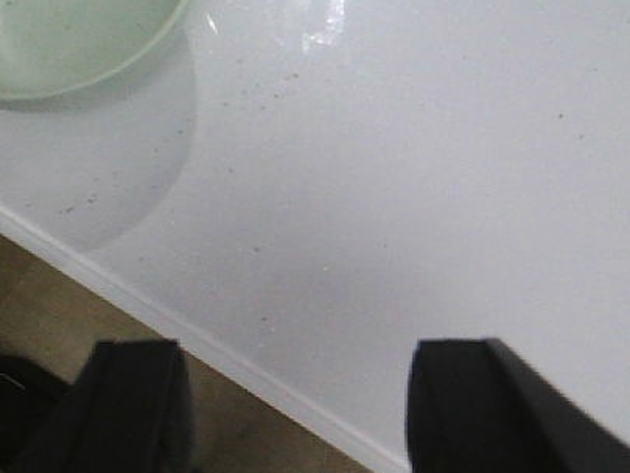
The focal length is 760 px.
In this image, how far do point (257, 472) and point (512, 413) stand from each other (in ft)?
3.266

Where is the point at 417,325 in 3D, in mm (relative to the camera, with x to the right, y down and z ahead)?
(42, 36, 318)

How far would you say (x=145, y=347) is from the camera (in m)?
0.105

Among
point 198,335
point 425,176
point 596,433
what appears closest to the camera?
point 596,433

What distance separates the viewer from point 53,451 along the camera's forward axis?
0.086 m

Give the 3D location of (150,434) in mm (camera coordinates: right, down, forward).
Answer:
(-19, 23, 88)

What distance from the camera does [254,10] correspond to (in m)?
0.345

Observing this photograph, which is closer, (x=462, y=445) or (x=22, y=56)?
(x=462, y=445)

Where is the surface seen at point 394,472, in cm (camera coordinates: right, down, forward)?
(3.0, 9.1, 30.6)

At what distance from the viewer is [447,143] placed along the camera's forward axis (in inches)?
13.25

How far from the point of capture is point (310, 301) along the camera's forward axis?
317 mm

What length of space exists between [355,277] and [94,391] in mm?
229

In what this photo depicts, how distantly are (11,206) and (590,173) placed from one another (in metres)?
0.247

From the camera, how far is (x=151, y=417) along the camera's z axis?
0.299 ft

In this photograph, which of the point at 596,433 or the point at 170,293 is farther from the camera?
the point at 170,293

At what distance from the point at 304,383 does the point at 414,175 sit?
10.0 cm

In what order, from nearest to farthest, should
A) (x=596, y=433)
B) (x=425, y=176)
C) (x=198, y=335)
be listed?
1. (x=596, y=433)
2. (x=198, y=335)
3. (x=425, y=176)

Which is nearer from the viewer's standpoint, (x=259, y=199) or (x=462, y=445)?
(x=462, y=445)

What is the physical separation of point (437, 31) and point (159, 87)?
0.129m

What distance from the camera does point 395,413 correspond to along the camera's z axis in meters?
0.310

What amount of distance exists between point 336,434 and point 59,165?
0.160 m

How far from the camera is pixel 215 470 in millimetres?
1039

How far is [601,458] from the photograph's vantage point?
0.083 metres
